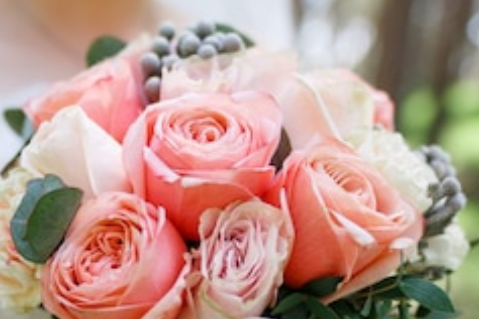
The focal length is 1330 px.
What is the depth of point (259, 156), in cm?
68.5
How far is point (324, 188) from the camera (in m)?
0.684
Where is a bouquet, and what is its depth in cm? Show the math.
Location: (213, 237)
Opposite edges: (7, 305), (443, 156)
Size in the image = sqrt((443 - 7)^2 + (305 - 156)^2) = 461 px
Actual size: about 24.5 cm
Distance = focal length * actual size / size in the image = 1330 * 24.5 / 461 = 70.7 cm
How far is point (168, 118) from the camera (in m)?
0.704
